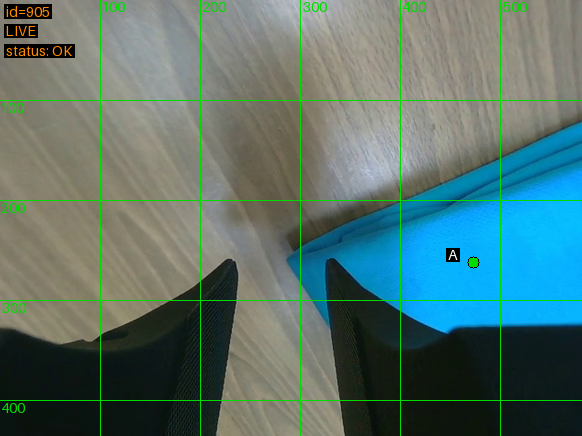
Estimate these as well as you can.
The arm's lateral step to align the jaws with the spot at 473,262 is 8.8 cm to the right.
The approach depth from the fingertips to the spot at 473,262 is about 0.9 cm.
